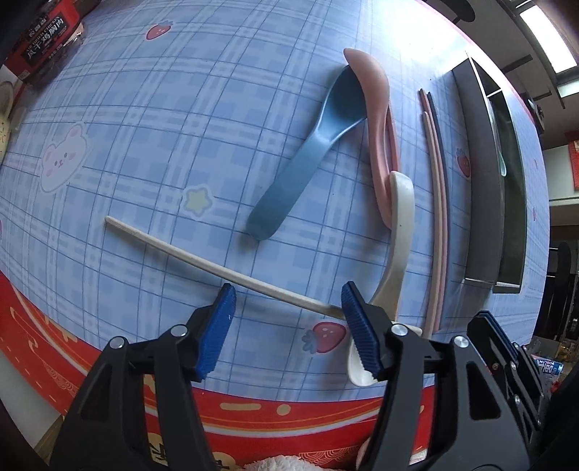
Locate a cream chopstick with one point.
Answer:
[218,269]

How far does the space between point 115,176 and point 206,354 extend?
119mm

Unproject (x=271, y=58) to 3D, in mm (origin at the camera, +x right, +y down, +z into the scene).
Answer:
(-13, -127, 126)

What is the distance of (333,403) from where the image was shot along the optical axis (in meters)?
0.132

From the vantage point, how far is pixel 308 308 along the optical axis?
109mm

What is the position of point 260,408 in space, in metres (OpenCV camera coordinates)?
(-0.020, 0.125, 0.121)

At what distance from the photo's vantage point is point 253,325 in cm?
12.3

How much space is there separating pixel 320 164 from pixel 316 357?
124mm

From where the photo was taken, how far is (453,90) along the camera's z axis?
0.545ft

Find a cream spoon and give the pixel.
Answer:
(394, 253)

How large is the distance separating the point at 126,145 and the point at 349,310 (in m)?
0.163

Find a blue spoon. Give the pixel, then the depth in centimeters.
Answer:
[307,159], 11.9 centimeters

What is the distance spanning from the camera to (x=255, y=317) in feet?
0.404

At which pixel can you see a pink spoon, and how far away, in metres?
(376, 120), 0.125 metres

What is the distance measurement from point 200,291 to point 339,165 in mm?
113

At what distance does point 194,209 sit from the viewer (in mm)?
117

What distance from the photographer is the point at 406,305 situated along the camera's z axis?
0.144 metres

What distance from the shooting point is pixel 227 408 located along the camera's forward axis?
0.382ft
